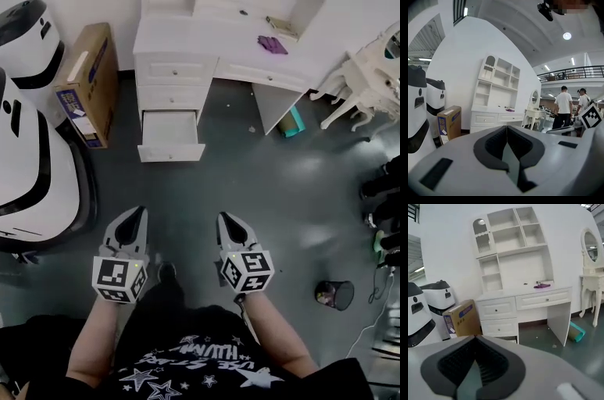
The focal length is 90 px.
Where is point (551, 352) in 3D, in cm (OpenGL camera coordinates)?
(56.9, -59.8, -98.4)

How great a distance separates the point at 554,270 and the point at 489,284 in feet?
3.15

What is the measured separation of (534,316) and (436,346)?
159.8cm

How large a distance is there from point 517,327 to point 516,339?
0.20 meters

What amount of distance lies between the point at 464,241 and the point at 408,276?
197.54 inches

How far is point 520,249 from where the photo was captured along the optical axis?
103.2 cm

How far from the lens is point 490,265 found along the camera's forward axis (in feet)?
4.19

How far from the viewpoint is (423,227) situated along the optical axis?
0.93 meters

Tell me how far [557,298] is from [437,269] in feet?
6.38

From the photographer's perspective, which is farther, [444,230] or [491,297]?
[444,230]

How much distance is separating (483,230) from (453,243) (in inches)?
25.91

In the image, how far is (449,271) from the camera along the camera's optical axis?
1.25 metres

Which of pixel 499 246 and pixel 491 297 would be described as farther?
pixel 499 246

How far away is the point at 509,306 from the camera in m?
0.85

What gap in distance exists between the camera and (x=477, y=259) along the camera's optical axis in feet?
3.37

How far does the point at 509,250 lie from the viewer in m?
1.02

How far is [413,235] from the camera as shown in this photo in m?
0.83

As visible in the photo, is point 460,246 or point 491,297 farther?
point 460,246

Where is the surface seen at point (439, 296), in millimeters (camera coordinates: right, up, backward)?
(-853, 56, -889)

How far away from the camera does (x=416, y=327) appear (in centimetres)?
43.0

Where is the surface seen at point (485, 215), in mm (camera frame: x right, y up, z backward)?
(-188, 1183, -839)
